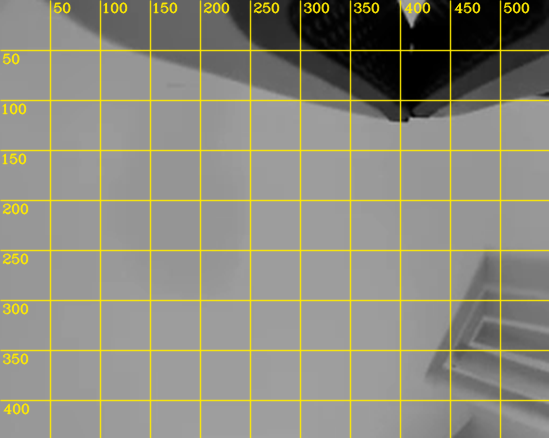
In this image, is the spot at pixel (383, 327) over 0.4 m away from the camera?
Yes
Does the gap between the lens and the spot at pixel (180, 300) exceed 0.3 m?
Yes
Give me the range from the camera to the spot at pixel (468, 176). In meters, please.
1.21 m
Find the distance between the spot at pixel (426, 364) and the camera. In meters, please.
1.09 m
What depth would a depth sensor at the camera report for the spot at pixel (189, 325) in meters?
0.73 m
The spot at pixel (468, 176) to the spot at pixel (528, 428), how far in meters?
1.31 m
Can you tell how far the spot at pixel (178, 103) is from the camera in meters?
0.72 m
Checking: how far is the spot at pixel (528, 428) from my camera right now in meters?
1.03 m
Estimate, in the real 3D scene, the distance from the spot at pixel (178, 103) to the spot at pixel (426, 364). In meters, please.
1.19 m
